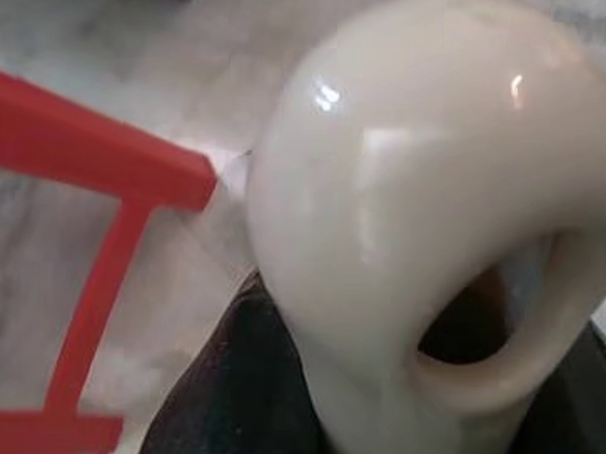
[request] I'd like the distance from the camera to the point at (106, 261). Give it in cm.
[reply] 63.4 cm
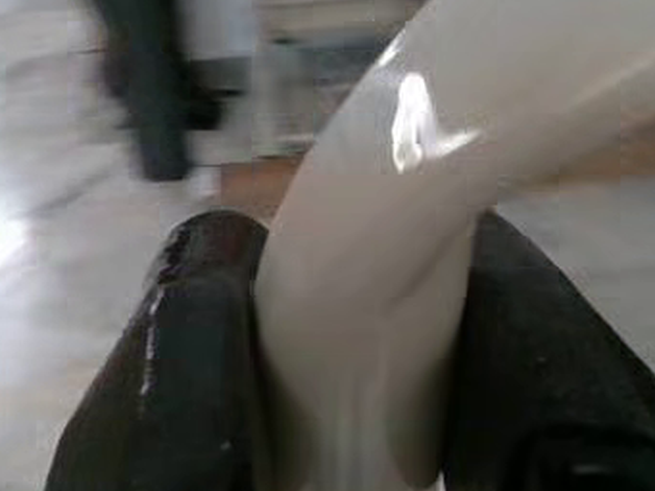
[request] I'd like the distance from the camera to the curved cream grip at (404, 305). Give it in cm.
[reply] 6.6 cm
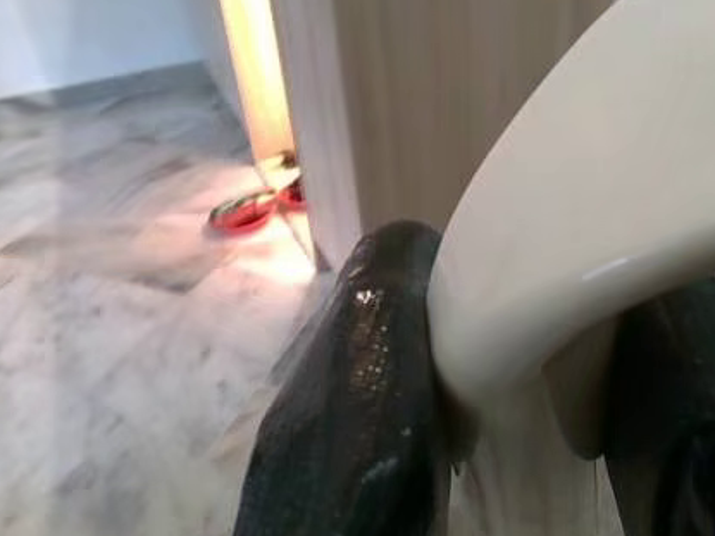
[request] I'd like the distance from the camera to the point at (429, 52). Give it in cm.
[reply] 104.9 cm
